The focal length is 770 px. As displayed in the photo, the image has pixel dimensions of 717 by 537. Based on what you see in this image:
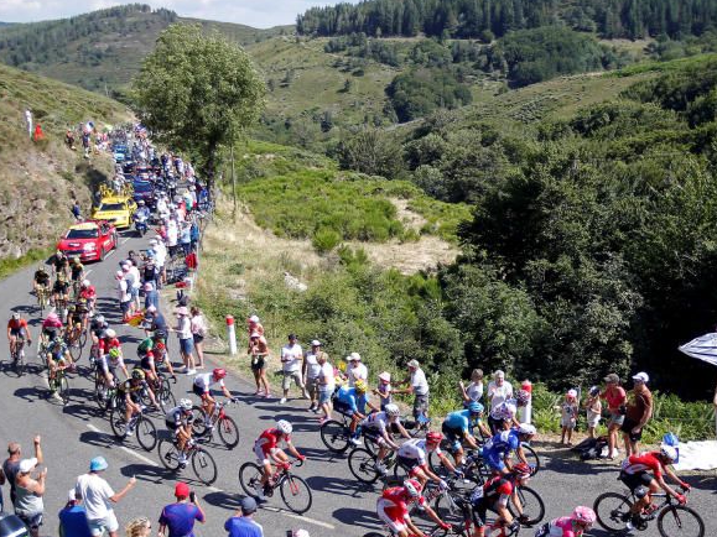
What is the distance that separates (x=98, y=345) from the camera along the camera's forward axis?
55.9 feet

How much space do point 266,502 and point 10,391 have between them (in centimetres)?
869

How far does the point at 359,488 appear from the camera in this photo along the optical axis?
43.9 ft

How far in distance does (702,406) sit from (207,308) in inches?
600

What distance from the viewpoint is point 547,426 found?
1676 centimetres

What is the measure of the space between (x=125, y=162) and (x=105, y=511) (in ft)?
142

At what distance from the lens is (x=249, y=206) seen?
48711 millimetres

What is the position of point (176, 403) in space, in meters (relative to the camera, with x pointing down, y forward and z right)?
(2.91, 16.58, -3.87)

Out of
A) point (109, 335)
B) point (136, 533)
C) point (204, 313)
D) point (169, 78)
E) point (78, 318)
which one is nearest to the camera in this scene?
point (136, 533)

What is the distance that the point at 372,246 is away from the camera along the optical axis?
44829mm

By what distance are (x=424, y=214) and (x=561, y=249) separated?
2204 cm

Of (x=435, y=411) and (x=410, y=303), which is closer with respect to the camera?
(x=435, y=411)

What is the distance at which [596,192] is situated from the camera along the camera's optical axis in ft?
114

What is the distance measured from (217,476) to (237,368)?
669 cm

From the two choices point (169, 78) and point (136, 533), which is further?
point (169, 78)

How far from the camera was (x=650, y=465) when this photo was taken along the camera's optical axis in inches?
429

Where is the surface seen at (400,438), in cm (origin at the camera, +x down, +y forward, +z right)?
(330, 1470, 82)

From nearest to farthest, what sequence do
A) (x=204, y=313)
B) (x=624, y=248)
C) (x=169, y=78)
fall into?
(x=204, y=313)
(x=624, y=248)
(x=169, y=78)

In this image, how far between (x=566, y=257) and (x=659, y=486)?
838 inches

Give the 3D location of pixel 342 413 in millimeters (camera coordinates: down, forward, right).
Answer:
(2762, 14482, -295)

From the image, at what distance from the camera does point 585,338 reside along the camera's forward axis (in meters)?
24.2

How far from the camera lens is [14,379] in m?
19.1
